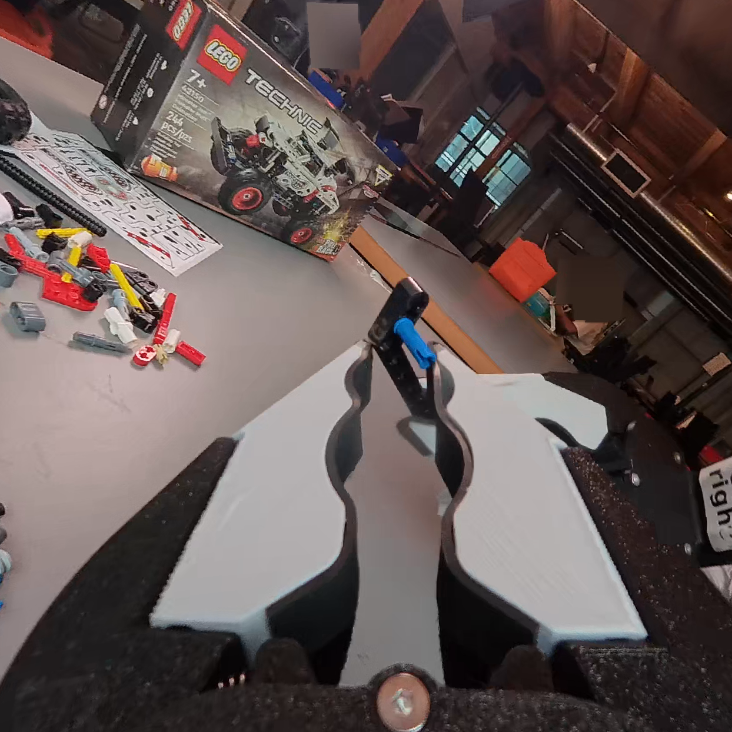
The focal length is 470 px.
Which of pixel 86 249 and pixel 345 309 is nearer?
pixel 86 249

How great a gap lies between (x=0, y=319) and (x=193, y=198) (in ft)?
0.902

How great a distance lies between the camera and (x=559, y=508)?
0.077 meters

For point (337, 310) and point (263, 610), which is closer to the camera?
point (263, 610)

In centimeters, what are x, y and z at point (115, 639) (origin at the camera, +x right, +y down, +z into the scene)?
(-3.2, 3.5, 6.1)

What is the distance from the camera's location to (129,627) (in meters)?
0.063

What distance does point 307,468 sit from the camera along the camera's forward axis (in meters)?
0.089

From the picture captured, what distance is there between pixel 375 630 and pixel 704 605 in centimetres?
19.1

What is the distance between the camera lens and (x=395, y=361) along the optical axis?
143 millimetres

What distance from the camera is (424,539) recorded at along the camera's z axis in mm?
306

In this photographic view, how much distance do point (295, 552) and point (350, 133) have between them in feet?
1.658

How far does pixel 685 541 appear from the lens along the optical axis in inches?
7.83

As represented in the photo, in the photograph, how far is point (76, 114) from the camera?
442 millimetres

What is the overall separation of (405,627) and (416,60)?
5131 mm

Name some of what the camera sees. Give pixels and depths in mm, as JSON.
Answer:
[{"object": "blue pin", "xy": [415, 341], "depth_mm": 133}, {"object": "counter", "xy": [214, 419], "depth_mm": 262}]

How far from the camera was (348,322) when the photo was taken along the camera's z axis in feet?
1.690

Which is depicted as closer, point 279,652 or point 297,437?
point 279,652

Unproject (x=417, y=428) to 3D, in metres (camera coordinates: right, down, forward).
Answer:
(0.019, 0.022, 0.163)
